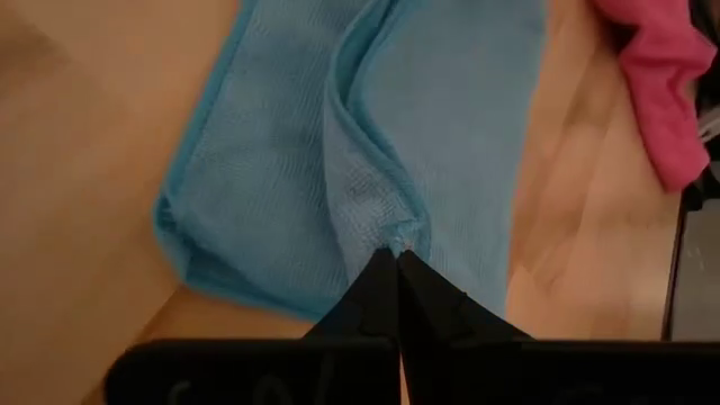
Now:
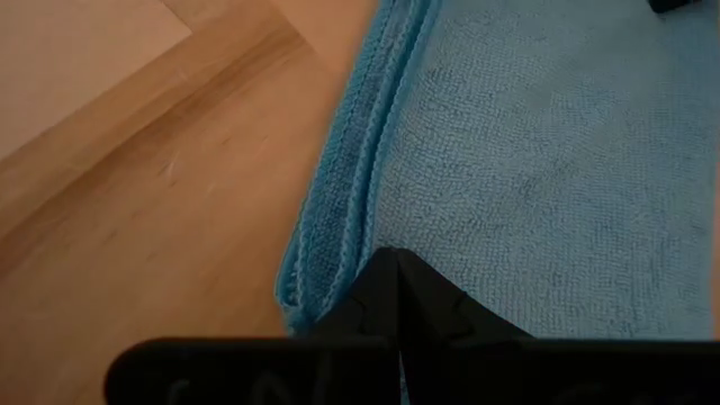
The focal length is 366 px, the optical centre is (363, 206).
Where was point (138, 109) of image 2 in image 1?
out of view
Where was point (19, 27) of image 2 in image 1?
out of view
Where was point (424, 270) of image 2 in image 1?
on the gripper
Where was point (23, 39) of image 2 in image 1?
out of view
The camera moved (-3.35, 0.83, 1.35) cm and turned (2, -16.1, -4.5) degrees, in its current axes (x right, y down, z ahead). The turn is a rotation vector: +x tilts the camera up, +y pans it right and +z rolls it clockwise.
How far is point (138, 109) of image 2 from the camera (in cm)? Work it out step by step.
Match in image 1: out of view, so can't triangulate
Estimated depth: about 9.5 cm
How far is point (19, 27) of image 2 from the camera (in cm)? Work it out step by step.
Match in image 1: out of view, so can't triangulate
Estimated depth: about 8.9 cm
